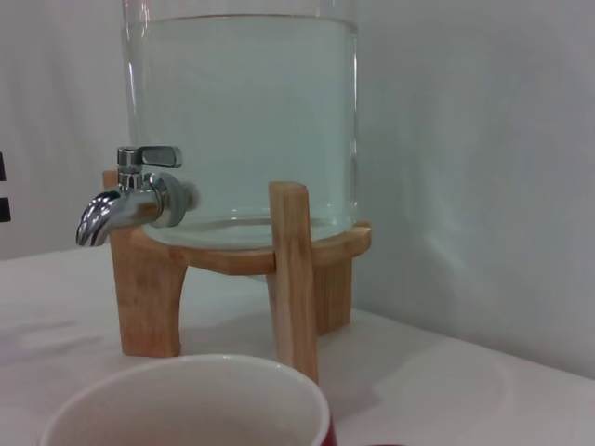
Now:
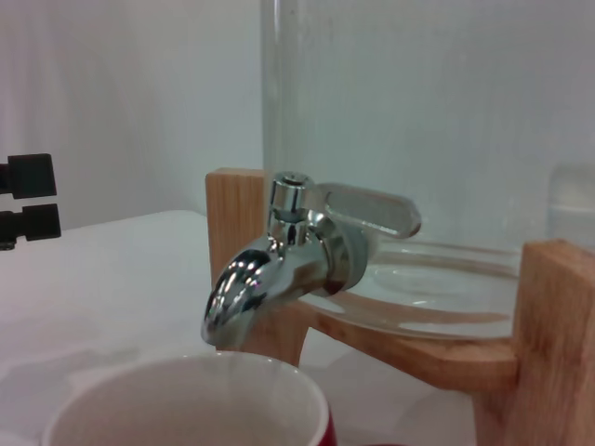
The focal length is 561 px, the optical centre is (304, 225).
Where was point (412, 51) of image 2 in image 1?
[197, 75]
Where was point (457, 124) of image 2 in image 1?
[230, 117]
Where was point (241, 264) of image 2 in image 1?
[99, 199]
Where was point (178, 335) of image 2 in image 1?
[102, 316]
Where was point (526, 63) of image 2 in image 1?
[268, 82]
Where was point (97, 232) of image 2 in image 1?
[47, 260]
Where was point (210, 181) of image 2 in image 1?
[106, 175]
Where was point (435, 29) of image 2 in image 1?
[208, 63]
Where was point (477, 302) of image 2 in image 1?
[255, 225]
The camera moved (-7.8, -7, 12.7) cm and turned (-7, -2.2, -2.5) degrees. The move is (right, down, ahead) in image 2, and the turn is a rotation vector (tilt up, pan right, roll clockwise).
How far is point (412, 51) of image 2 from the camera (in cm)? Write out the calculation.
Match in image 1: (197, 75)
Lens distortion: small
Corrected for the turn = (197, 75) rotated by (7, 2.2, 2.5) degrees = (224, -4)
Shift in x = 224 - 412 = -188 px
Pixels from centre = 224 - 304 = -80 px
Depth = (focal length * move right - pixels from centre * move ahead) / shift = (561 * (-7.8) - (-80) * 12.7) / (-188) = (-4375.8 - (-1016)) / (-188) = -3359.8 / (-188) = 17.9 cm
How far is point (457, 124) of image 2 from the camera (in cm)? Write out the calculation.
Match in image 1: (230, 117)
Lens distortion: small
Corrected for the turn = (230, 117) rotated by (7, 2.2, 2.5) degrees = (256, 42)
Shift in x = 256 - 457 = -201 px
Pixels from centre = 256 - 304 = -48 px
Depth = (focal length * move right - pixels from centre * move ahead) / shift = (561 * (-7.8) - (-48) * 12.7) / (-201) = (-4375.8 - (-609.6)) / (-201) = -3766.2 / (-201) = 18.7 cm
